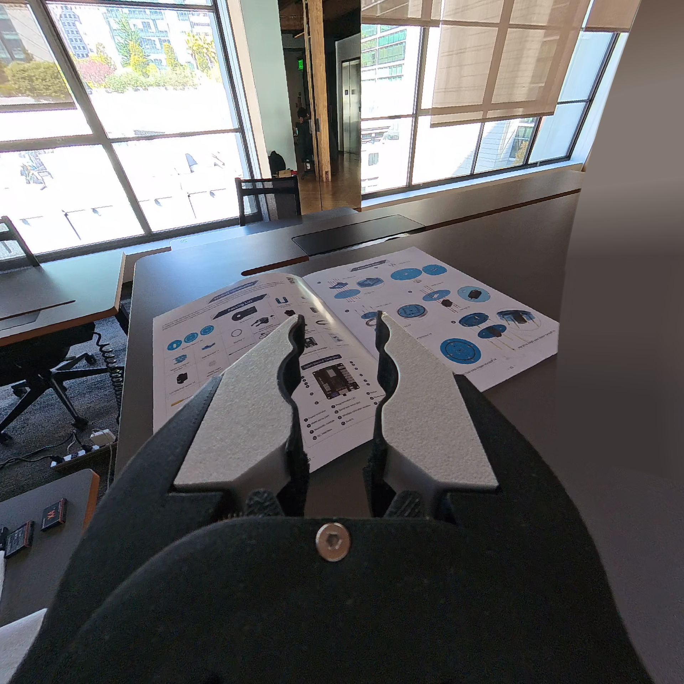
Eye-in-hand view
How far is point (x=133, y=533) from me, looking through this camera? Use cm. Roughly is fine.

5 cm

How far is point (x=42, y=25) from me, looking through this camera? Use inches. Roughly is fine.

79 in

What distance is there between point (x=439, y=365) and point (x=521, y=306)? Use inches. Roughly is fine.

12 in

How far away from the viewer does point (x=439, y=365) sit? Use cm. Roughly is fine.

10 cm

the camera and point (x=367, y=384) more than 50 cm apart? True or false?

false

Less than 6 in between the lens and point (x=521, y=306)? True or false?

false

